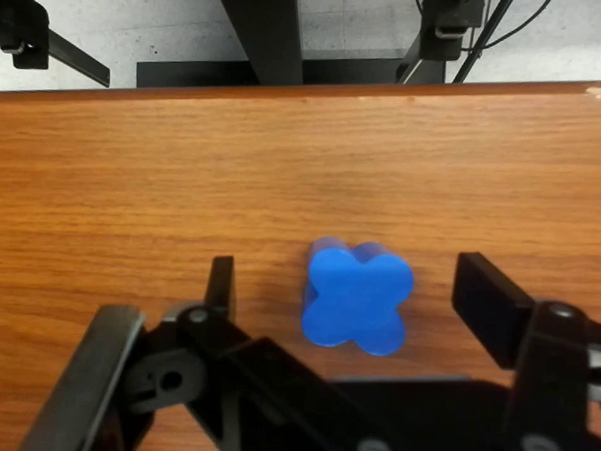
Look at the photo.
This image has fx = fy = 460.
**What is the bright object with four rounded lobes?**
A blue block

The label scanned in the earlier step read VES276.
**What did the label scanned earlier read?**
The label scanned earlier read VES276.

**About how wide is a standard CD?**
About 12 centimetres

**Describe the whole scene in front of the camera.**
A blue four-lobed block sits on a brown wood-grain surface, with the dark fingers of a gripper on either side of it. Beyond the edge of the surface there are black supports, a cable and a pale floor.

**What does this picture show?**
It shows a gripper's open fingers around a blue flower-shaped block on a wooden-looking tabletop.

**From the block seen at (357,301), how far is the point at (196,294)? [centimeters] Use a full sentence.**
The estimated distance from the point at (196,294) to the block seen at (357,301) is 8.1 centimetres.

